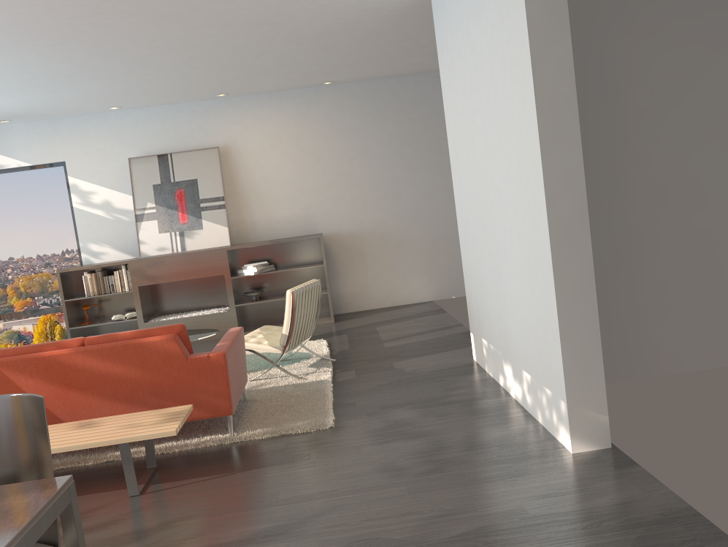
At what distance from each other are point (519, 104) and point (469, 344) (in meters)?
3.17

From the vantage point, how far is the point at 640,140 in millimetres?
4421

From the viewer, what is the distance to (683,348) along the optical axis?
15.0ft

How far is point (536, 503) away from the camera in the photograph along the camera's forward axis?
3.01m

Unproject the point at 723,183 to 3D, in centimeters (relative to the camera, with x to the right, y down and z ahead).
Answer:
(250, -63, 449)

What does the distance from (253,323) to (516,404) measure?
5.18 m

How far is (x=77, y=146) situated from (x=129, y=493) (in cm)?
632

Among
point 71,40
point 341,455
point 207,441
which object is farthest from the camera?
point 71,40

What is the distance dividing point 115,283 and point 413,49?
4739 mm

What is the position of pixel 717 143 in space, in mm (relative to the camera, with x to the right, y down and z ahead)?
(2435, -893, 4461)

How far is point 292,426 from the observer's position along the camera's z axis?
446 cm

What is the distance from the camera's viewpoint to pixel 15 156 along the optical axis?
8.64 meters

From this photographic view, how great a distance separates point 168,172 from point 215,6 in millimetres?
3925

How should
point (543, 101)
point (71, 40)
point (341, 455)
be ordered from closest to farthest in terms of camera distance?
point (543, 101) → point (341, 455) → point (71, 40)

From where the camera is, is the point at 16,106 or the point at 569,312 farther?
the point at 16,106

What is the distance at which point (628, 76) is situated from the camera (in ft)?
14.4

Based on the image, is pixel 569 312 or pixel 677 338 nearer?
pixel 569 312

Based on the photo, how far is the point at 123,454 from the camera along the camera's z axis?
11.9 ft

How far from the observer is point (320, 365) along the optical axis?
6.09 m

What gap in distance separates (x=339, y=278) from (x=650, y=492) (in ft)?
21.0

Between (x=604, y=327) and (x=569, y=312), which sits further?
(x=604, y=327)

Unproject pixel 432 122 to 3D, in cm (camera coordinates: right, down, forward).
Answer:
(95, -209, 897)

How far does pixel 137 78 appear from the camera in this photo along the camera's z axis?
7021 mm
